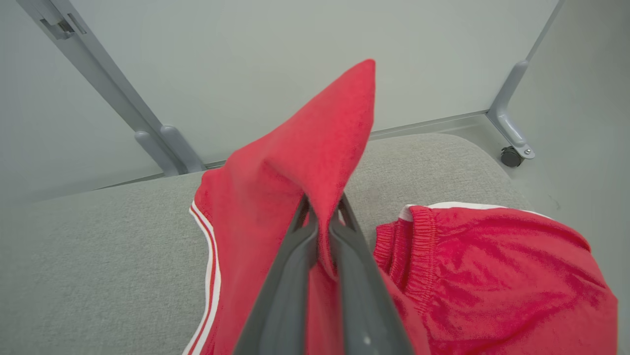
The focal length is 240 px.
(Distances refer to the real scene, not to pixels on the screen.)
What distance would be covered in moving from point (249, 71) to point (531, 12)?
0.671 meters

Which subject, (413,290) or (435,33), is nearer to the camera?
(413,290)

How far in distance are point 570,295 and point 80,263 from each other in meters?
0.458

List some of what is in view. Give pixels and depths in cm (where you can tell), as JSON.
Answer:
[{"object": "caster", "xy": [512, 153], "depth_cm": 75.5}, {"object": "red garment", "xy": [305, 167]}]

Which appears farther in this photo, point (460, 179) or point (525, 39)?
point (525, 39)

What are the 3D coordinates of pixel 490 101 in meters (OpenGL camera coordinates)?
(0.552, 0.239, -0.745)

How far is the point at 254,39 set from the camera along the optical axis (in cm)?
48.9

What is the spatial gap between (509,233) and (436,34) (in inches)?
20.70

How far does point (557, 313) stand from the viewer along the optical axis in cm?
16.5

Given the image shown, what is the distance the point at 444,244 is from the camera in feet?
0.670

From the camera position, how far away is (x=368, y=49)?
0.549 metres

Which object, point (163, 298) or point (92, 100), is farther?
point (92, 100)

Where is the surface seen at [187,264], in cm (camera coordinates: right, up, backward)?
(-13.2, -8.9, -25.4)

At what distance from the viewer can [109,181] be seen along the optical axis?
0.707m

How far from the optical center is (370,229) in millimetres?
260

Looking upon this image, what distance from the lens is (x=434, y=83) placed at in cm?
65.6

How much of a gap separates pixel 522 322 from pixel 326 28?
1.775 ft

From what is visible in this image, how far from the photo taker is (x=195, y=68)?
20.06 inches
